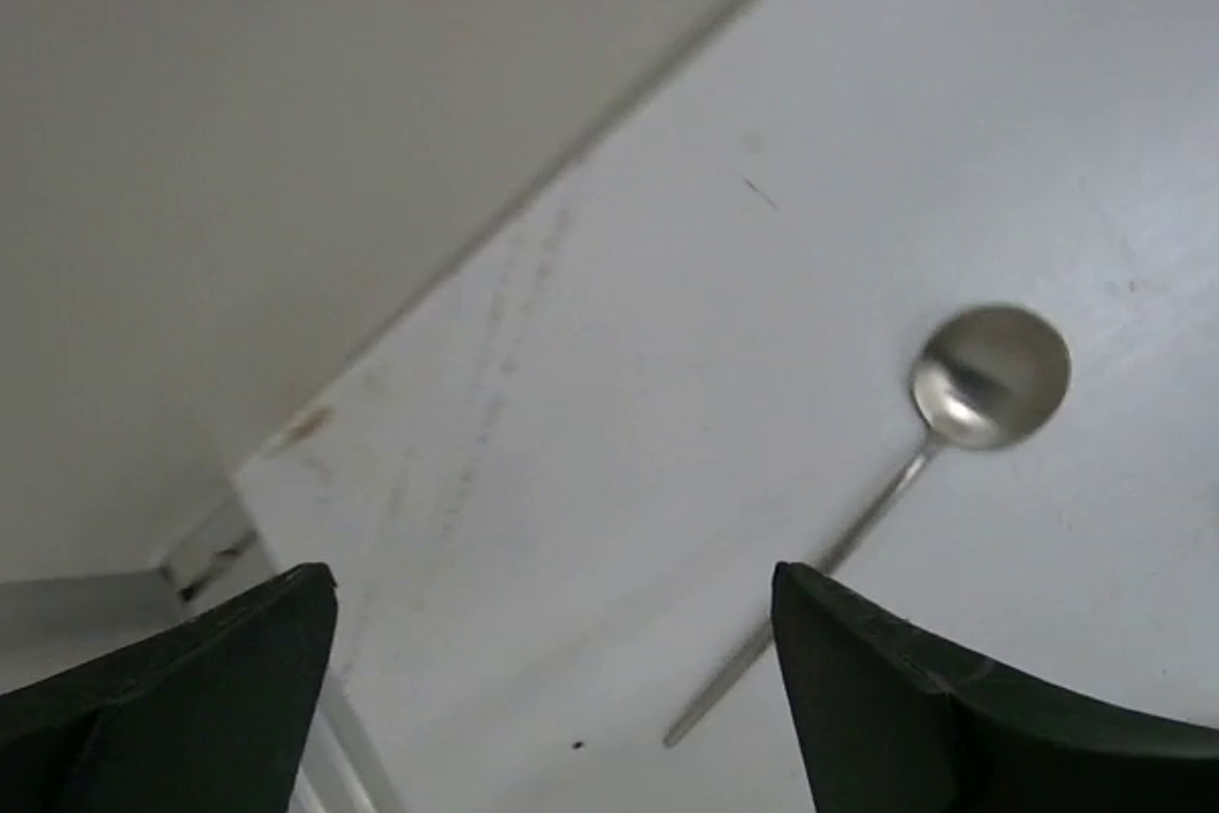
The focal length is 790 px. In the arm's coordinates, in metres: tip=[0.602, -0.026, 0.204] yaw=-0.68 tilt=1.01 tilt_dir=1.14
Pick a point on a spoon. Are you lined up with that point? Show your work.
Spoon: pixel (987, 375)
Spot straight below the gripper: (735, 564)
Gap right in the image ≈ 0.094 m
Gap up in the image ≈ 0.068 m
Image right, in the arm's axes = (cos(yaw), sin(yaw)) = (cos(-0.68), sin(-0.68)) = (0.778, -0.629)
Image up, in the arm's axes = (-sin(yaw), cos(yaw)) = (0.629, 0.778)
Move = gap right × image right + gap up × image up = 0.094 × (0.778, -0.629) + 0.068 × (0.629, 0.778) = (0.116, -0.006) m
New position = tip + move = (0.602, -0.026) + (0.116, -0.006) = (0.718, -0.032) m
Length of the move = √(0.116² + (-0.006)²) = 0.116 m
Lined up (within 0.02 m)? 0.116 ≥ 0.02, so no
